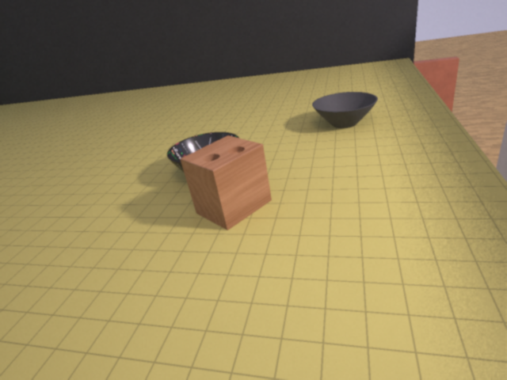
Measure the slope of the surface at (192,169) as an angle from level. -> About 90 deg
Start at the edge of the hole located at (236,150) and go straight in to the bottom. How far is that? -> About 0.005 meters
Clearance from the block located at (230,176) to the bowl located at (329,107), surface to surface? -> About 0.173 meters
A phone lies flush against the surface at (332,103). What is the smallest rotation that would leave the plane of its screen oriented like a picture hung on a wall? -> About 38 deg
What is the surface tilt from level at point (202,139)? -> About 64 deg
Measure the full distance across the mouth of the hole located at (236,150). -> About 0.017 meters
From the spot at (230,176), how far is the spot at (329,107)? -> About 0.290 meters
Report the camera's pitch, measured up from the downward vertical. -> About 60 deg
